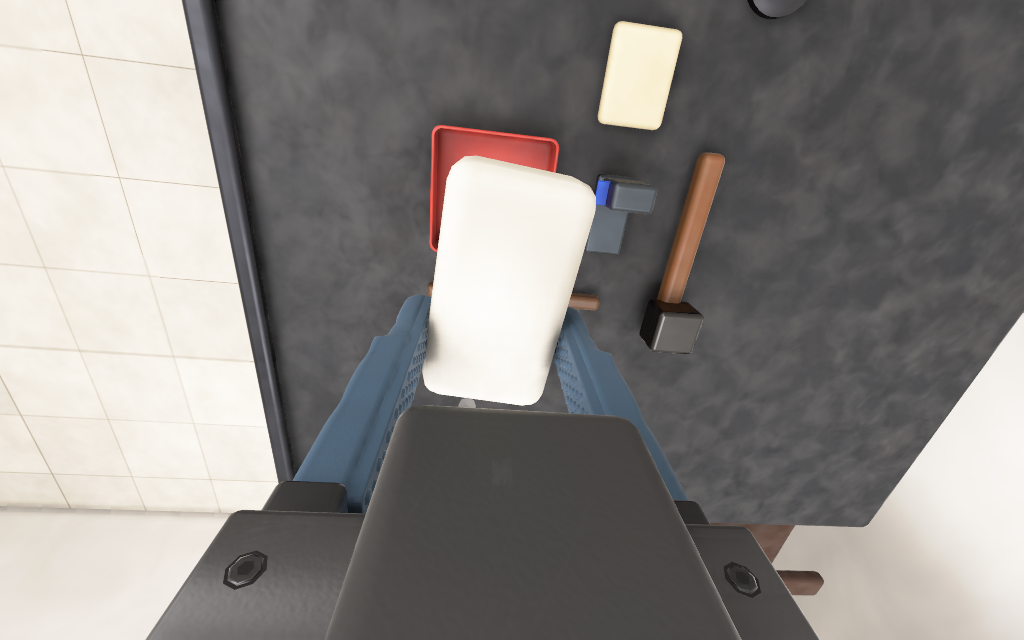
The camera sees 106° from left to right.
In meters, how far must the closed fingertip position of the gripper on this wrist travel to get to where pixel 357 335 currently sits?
0.40

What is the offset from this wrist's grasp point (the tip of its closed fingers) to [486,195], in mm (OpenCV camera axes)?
(0, -38, -49)

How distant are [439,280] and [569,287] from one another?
1.78 inches

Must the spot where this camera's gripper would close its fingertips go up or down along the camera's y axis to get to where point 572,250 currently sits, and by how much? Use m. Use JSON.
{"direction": "up", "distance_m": 0.023}

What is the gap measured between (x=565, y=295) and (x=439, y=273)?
4.4cm

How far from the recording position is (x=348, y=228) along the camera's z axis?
0.46m

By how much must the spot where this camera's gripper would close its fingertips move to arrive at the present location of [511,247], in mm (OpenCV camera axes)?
(8, -23, -41)

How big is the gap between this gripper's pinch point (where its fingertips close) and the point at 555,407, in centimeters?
44.6

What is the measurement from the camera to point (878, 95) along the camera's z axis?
16.80 inches

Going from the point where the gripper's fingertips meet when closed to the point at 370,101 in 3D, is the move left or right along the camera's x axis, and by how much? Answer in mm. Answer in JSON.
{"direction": "left", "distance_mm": 139}

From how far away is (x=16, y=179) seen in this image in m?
1.11

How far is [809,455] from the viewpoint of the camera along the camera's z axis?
659mm

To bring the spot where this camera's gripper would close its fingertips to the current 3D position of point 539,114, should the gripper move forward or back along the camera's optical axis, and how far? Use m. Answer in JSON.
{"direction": "forward", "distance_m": 0.249}

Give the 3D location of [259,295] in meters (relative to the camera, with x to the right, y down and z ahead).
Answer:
(-0.306, -0.030, 0.473)

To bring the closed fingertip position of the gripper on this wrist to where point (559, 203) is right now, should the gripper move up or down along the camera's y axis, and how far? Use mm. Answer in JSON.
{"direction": "up", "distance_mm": 36}

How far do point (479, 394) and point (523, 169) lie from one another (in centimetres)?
8.4

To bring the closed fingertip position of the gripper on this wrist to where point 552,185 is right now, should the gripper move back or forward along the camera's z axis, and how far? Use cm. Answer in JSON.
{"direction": "back", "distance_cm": 4.7}

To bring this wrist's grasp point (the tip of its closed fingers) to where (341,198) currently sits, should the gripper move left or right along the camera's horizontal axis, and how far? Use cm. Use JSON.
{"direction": "left", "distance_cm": 18.6}

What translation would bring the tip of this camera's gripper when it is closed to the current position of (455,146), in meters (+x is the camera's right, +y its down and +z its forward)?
(-0.053, -0.188, 0.256)

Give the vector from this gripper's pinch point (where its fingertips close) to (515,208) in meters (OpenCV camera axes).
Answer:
(0.009, -0.034, -0.046)
